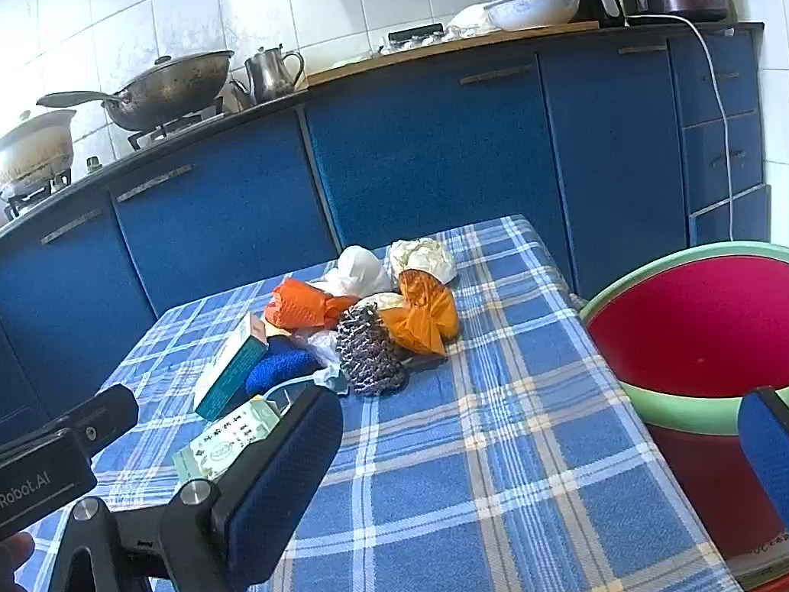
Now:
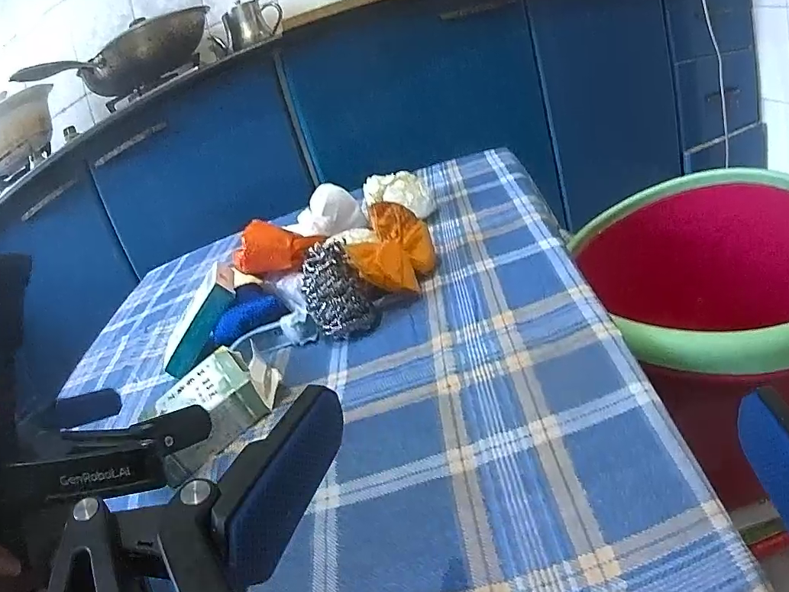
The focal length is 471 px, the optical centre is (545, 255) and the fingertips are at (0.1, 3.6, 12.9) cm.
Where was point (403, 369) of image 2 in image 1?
[433, 426]
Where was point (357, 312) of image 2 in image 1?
[389, 371]
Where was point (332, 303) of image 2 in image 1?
[366, 363]
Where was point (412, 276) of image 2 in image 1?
[438, 340]
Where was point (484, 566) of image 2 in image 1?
out of view
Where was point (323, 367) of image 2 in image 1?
[355, 420]
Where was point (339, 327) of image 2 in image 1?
[371, 384]
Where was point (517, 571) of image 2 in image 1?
out of view
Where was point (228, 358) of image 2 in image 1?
[265, 407]
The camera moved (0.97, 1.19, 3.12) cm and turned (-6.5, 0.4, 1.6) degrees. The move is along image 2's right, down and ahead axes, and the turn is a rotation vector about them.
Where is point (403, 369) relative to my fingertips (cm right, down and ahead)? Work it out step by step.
Match in image 1: (433, 426)
Lens distortion: small
Corrected for the turn = (433, 426) rotated by (6.5, -0.4, -1.6) degrees = (437, 371)
Parallax in x = 437 - 403 = 34 px
Pixels from centre = 437 - 545 = -108 px
Depth = (focal length · move right - pixels from centre · move ahead) / parallax = (471 · 0.97 - (-108) · 3.12) / 34 = (456.87 - (-336.96)) / 34 = 793.83 / 34 = 23.3 cm
Right of the camera ≈ -7.4 cm
Down from the camera ≈ 5.9 cm
Offset = (right, down, depth) - fingertips = (-7.4, 5.9, 23.3) - (0.1, 3.6, 12.9) = (-7.5, 2.3, 10.4) cm
Between the fingers? no
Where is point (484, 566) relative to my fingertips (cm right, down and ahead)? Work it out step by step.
Match in image 1: out of view, so can't triangulate
Estimated depth ≈ 14.2 cm
Right of the camera ≈ -2.2 cm
Down from the camera ≈ 11.2 cm
Offset = (right, down, depth) - fingertips = (-2.2, 11.2, 14.2) - (0.1, 3.6, 12.9) = (-2.3, 7.6, 1.3) cm
Between the fingers? no
